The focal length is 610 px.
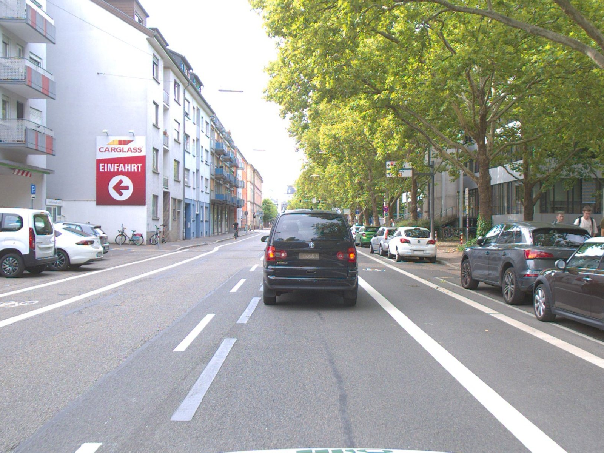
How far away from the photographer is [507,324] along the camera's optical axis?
9668mm

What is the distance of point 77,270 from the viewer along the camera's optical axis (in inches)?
788

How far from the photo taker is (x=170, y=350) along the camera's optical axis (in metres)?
7.23

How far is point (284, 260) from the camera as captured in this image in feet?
33.9

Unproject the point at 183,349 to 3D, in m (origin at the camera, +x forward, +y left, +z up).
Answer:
(7.35, 1.42, -1.41)

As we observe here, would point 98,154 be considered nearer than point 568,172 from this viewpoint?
Yes

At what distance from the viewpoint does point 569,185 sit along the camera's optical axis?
48.5 m

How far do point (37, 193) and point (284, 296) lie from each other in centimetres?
2148

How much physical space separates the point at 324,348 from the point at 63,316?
4980 millimetres

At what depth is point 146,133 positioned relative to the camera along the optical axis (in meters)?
37.5

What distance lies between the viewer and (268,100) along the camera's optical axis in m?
32.3

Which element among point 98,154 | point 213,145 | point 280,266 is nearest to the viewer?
point 280,266

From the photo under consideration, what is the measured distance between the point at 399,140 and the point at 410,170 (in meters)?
5.64

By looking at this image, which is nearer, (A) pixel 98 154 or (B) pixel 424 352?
(B) pixel 424 352

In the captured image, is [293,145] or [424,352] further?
[293,145]

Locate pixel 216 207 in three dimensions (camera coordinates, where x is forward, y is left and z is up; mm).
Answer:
(69543, 9777, 2093)

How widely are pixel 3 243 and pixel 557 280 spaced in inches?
549

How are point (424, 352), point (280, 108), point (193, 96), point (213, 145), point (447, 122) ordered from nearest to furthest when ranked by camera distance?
point (424, 352)
point (280, 108)
point (447, 122)
point (193, 96)
point (213, 145)

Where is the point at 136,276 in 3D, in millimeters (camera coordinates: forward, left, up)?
(17102, 4611, -1343)

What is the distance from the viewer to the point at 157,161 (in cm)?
4068

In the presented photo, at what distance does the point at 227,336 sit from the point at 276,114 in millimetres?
22622

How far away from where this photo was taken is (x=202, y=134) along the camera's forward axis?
5947cm

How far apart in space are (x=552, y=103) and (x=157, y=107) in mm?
24514
